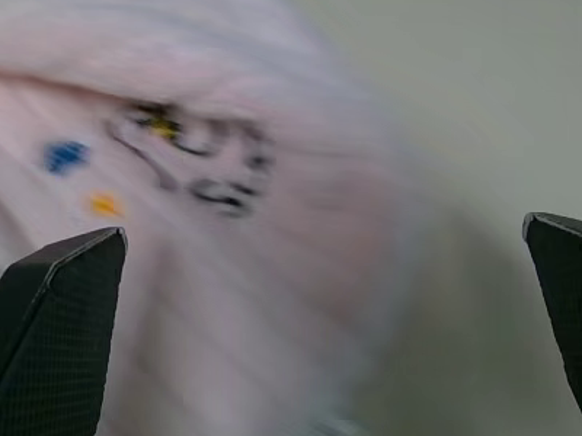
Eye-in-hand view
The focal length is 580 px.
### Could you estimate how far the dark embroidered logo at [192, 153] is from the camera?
146 mm.

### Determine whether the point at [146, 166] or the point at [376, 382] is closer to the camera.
The point at [376, 382].

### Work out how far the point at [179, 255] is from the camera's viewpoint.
127 mm.

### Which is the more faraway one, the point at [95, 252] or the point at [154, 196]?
The point at [154, 196].

